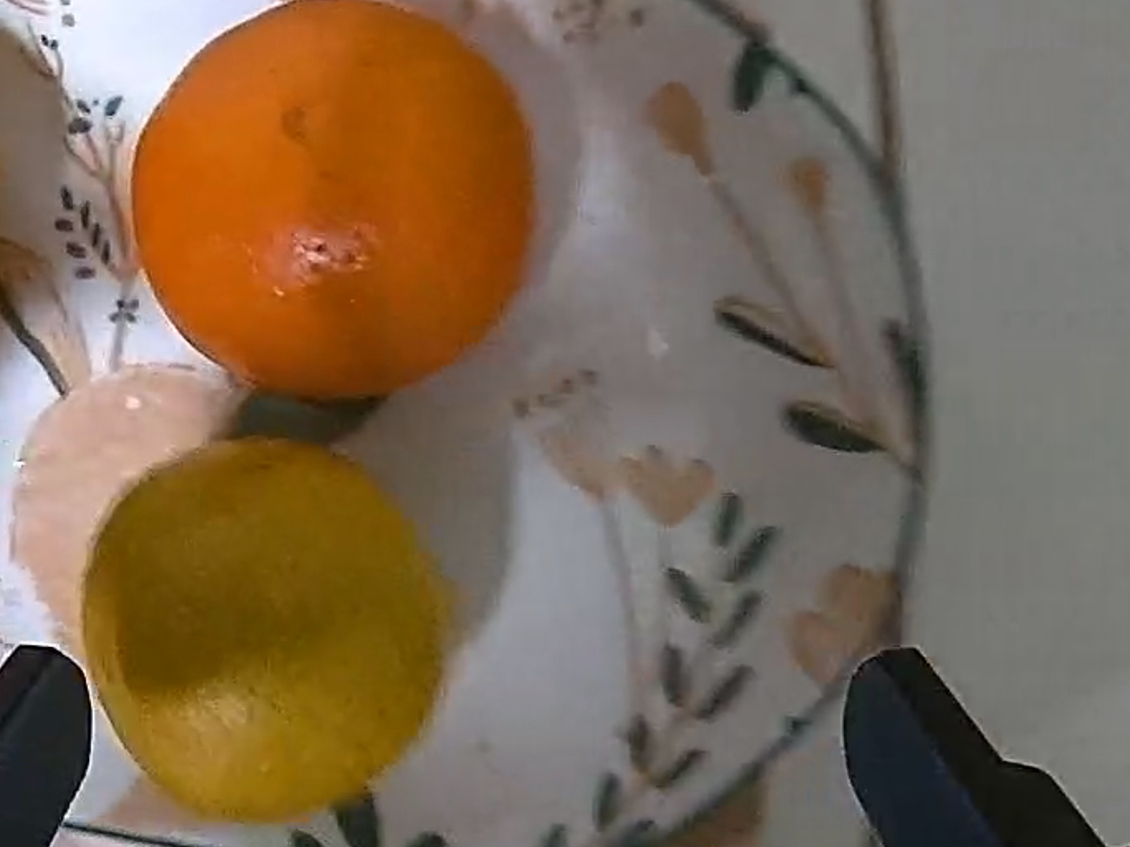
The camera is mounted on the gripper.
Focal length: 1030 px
Would you be wrong to say the mandarin at (x=336, y=167) is in neither the centre nor the right of the picture?
Answer:
no
If the wrist turned the camera away from the mandarin at (x=336, y=167), would it be turning left or right?
Answer:
right
